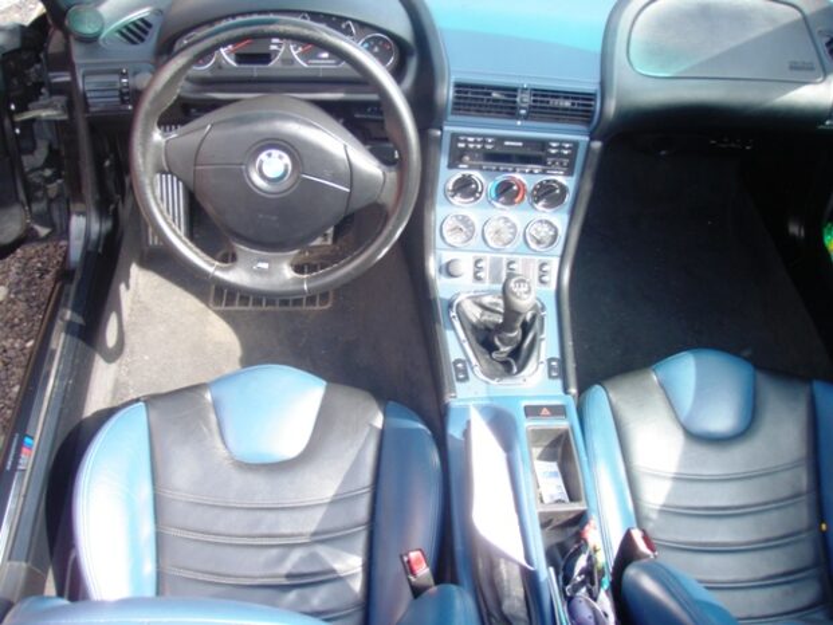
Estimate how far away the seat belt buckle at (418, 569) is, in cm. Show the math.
Edge pixels: (410, 550), (424, 592)
Physical span ≈ 5.7 cm
Apparent span = √((424 - 410)² + (592 - 550)²) = 44 px
Focal length ≈ 910 px
Depth = focal length × physical span / apparent span = 910 × 5.7 / 44 = 117.9 cm
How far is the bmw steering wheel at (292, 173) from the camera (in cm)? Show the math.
Edge pixels: (129, 155), (421, 155)
Physical span ≈ 39.2 cm
Apparent span = 421 - 129 = 292 px
Depth = focal length × physical span / apparent span = 910 × 39.2 / 292 = 122.2 cm
